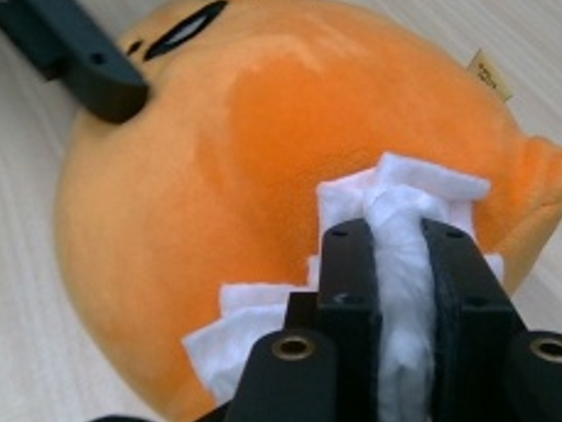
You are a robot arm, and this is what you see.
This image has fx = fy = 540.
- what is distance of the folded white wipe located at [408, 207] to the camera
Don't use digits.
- Ten centimetres.
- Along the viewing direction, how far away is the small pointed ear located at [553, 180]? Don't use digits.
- Ten centimetres.
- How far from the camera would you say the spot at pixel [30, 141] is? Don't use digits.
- Twenty-four centimetres.
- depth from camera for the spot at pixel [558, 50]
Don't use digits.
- Twenty-seven centimetres.
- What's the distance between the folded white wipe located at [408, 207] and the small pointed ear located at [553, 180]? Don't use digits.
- Three centimetres.
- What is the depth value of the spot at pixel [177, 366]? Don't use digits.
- Ten centimetres.
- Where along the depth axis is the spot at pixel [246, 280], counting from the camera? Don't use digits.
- Ten centimetres.
